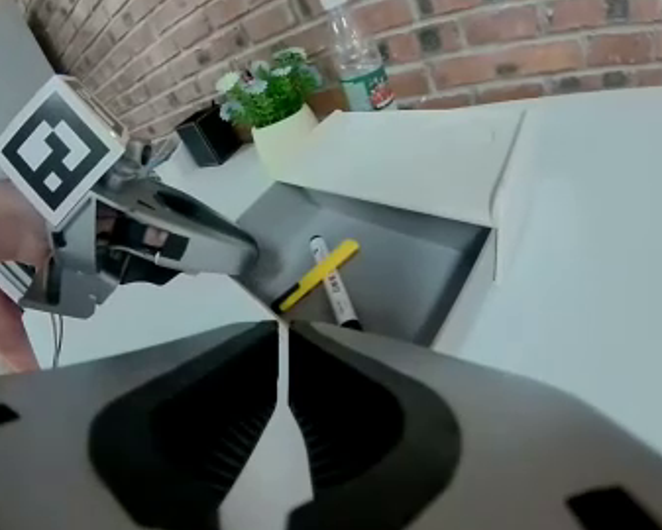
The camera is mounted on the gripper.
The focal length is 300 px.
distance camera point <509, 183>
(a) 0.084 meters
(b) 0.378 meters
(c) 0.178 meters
c
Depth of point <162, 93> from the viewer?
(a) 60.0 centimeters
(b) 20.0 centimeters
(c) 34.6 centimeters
a
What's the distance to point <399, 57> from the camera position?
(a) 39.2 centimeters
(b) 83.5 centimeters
a
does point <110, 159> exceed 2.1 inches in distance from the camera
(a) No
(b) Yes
b
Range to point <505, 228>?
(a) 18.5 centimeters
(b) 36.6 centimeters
a
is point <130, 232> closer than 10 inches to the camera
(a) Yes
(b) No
a
